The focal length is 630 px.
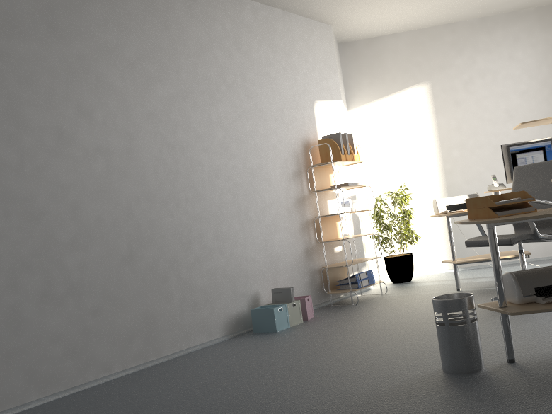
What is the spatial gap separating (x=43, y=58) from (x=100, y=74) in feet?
1.43

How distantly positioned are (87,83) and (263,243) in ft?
6.86

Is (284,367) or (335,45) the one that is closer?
(284,367)

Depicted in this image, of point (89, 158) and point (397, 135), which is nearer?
point (89, 158)

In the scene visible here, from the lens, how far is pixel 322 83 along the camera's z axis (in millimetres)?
6728

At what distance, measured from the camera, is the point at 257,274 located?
5486 millimetres

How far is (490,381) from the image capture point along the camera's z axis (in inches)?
113

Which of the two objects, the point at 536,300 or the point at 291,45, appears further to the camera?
the point at 291,45

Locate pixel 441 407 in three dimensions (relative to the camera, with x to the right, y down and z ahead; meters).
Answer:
(0.69, 0.84, 2.60)

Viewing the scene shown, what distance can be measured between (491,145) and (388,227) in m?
1.66

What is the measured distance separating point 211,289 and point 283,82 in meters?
2.28

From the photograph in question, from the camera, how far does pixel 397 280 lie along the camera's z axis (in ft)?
23.3

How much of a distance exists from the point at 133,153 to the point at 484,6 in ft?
15.2

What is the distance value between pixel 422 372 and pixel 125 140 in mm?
2632

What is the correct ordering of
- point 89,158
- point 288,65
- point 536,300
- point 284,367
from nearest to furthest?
point 536,300 < point 284,367 < point 89,158 < point 288,65

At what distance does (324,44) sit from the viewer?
6866mm

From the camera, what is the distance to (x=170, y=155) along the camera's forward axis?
487cm

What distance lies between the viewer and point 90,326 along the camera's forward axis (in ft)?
13.5

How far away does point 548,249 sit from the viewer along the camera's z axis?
7327mm

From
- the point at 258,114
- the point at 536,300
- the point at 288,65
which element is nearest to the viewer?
the point at 536,300

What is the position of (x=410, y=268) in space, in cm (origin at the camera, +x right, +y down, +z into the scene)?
(153, 70, 708)

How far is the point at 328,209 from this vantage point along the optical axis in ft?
21.4

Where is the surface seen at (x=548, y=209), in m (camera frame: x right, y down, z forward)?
(1.45, 0.01, 3.30)
